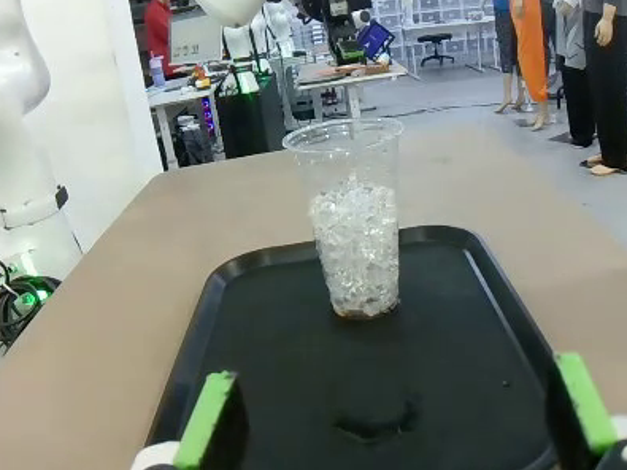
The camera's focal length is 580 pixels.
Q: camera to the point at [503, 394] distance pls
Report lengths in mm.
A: It's roughly 324 mm from the lens.
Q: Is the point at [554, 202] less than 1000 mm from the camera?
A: yes
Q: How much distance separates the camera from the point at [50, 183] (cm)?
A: The depth is 86 cm.
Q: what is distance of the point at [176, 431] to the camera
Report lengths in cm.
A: The point at [176, 431] sits about 34 cm away.
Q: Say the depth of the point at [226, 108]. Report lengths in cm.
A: Maybe 292 cm.
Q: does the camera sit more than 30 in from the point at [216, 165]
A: yes
